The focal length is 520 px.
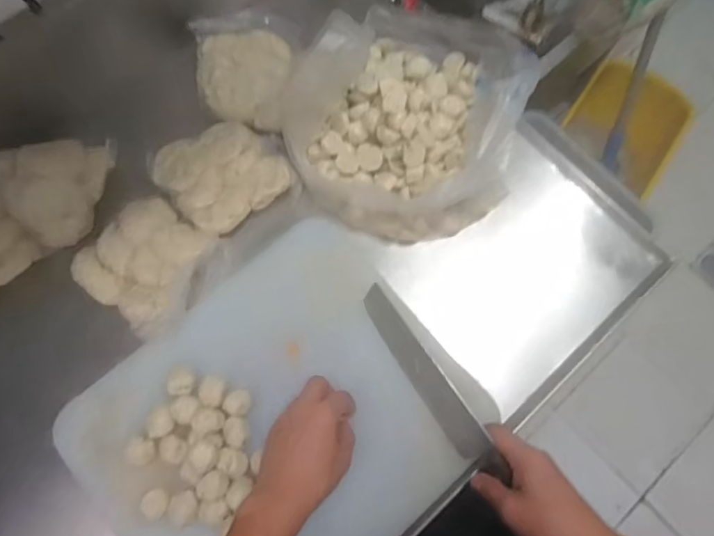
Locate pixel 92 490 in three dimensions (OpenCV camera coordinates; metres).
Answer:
(-0.288, 0.244, 0.597)

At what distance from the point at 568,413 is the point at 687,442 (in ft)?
1.148

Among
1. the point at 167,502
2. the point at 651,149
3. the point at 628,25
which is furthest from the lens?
the point at 651,149

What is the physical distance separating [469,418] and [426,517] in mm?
118

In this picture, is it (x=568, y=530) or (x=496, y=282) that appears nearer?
(x=568, y=530)

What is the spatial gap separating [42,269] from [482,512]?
57.5cm

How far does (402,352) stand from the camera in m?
0.588

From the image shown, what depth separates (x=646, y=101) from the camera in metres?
1.411

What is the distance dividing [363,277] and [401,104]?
216mm

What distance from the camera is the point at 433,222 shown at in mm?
657

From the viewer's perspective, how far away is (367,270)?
666 mm

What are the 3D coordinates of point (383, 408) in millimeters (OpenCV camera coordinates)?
(33, 165, 616)

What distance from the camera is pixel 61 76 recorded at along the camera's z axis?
0.720 metres

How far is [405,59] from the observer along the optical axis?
69.3 cm

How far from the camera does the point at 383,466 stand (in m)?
0.598

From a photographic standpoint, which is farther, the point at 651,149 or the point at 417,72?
the point at 651,149

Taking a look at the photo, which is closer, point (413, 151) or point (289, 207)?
point (413, 151)

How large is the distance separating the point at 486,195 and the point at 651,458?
3.979 feet

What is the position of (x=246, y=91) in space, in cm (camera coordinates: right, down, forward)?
(-14.2, -23.0, 68.4)

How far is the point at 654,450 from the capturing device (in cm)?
144.3

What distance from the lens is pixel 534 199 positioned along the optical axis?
70.4cm

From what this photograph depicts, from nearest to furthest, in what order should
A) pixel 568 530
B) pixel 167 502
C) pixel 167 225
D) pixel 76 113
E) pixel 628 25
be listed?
pixel 568 530 < pixel 167 502 < pixel 167 225 < pixel 76 113 < pixel 628 25

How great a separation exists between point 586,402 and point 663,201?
0.653 meters
